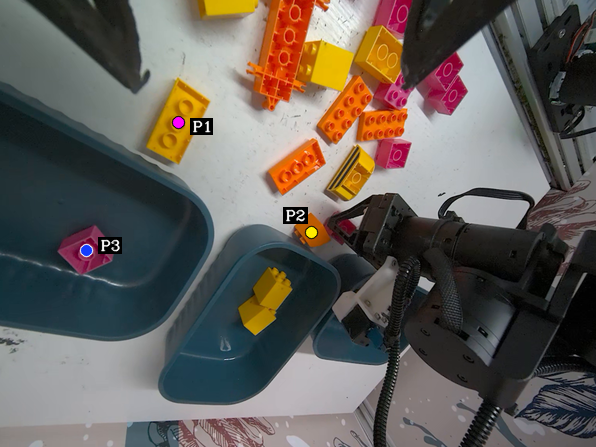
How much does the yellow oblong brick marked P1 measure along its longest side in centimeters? About 6.3 centimeters.
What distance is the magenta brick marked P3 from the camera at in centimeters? About 25.6 centimeters.
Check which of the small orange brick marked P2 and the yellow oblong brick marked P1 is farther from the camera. The small orange brick.
